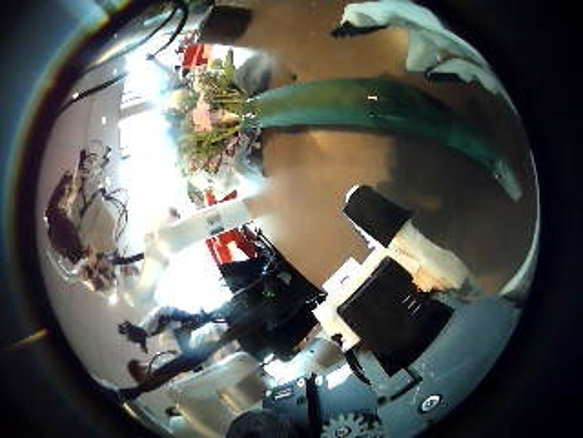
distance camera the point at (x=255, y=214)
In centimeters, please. approx. 30.6 cm
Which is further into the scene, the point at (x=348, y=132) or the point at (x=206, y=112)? the point at (x=206, y=112)
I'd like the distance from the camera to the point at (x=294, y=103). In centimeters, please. approx. 8.4 cm
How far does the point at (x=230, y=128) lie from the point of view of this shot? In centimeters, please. approx. 15.1 cm
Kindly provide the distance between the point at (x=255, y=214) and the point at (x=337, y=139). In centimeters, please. approx. 23.5 cm
